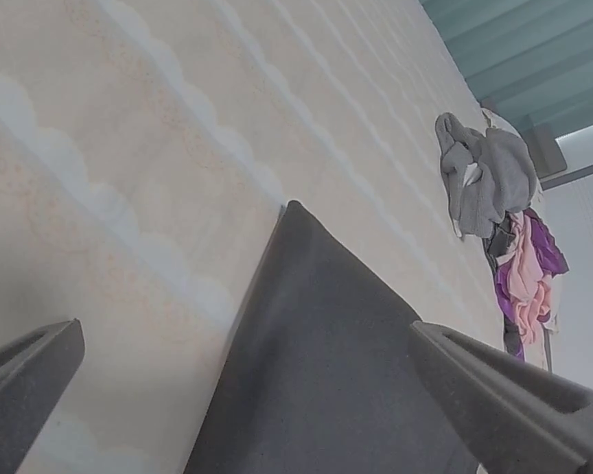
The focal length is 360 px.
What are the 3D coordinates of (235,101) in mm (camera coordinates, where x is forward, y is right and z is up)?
(187, -34, 75)

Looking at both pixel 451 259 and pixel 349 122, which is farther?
pixel 451 259

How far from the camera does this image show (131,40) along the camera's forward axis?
0.455 ft

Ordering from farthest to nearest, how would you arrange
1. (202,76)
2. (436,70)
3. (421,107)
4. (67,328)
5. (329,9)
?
(436,70) > (421,107) > (329,9) > (202,76) > (67,328)

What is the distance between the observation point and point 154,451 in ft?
0.39

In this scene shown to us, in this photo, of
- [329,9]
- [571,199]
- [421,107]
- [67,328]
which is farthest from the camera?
[571,199]

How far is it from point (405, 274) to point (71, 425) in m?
0.27

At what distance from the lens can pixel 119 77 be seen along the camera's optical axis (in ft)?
0.43

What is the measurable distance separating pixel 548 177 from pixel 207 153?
172.8cm

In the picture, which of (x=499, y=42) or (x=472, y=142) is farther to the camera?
(x=499, y=42)

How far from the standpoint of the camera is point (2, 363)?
0.216 ft

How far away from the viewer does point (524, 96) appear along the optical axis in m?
1.47

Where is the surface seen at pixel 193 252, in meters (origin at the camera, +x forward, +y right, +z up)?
(0.151, -0.044, -0.007)

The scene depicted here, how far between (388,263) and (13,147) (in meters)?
0.26

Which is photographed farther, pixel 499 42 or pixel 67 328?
pixel 499 42

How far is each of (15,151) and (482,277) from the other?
1.996 feet

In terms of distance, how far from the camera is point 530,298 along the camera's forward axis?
0.62m

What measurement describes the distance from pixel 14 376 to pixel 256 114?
17.7cm

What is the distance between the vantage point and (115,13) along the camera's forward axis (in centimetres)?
13.3

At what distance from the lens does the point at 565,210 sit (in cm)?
127.2

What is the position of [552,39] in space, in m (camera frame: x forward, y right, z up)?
(1.215, 1.138, 0.774)

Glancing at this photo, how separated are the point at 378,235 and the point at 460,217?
0.782 feet

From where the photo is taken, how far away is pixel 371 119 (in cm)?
33.2
